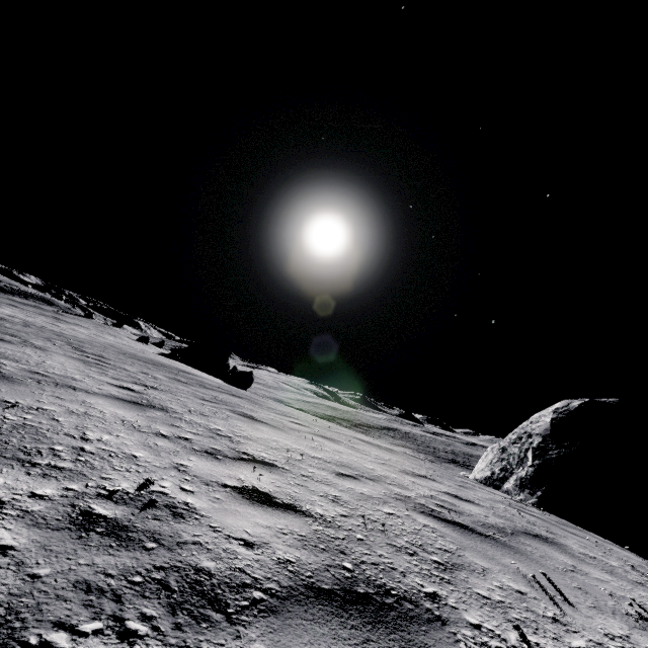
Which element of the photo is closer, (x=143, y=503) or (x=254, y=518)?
(x=143, y=503)

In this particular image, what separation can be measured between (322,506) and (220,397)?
650 centimetres

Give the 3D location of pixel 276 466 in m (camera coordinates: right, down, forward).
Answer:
(-0.53, 1.61, 3.66)

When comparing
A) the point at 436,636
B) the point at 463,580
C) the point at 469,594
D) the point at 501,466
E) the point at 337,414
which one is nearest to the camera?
the point at 436,636

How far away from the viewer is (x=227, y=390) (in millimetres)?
11281

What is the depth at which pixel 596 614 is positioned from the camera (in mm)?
2498

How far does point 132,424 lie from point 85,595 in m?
2.62

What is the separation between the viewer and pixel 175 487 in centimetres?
225

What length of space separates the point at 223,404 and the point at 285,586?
20.7ft

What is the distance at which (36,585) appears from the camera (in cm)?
112

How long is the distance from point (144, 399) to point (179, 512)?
12.1ft

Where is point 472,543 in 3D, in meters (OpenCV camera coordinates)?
(1.45, 2.15, 3.18)

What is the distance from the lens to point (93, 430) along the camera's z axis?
2.88 m

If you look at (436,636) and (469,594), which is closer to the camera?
(436,636)

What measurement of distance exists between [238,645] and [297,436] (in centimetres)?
513

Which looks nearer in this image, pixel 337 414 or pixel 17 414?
pixel 17 414

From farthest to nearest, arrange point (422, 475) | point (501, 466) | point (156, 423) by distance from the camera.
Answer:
point (501, 466)
point (422, 475)
point (156, 423)

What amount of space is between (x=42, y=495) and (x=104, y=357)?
364 inches

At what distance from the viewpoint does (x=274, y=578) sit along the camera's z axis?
1592mm

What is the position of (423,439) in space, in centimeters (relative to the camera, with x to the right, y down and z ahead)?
(2097, 2438, 6812)

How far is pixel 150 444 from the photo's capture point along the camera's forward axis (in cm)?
299

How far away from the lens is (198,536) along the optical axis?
174cm

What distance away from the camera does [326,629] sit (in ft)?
4.50
